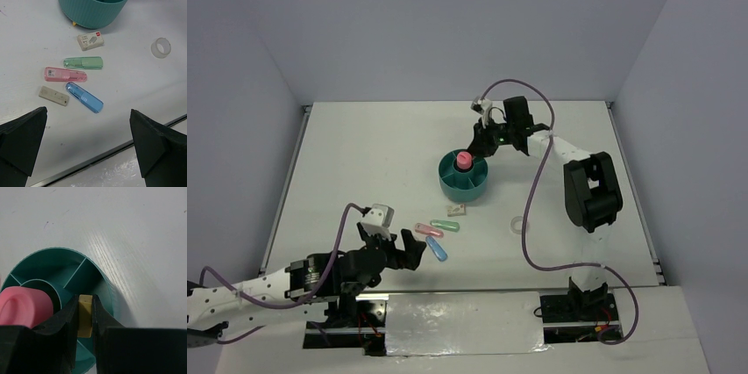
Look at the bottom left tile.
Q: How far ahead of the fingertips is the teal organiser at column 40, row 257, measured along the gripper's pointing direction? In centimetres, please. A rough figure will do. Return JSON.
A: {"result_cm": 6}
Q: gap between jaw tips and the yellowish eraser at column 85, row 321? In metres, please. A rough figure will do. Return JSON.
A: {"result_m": 0.03}
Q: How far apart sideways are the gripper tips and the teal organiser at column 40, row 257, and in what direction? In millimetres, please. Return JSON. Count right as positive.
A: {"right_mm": -59}
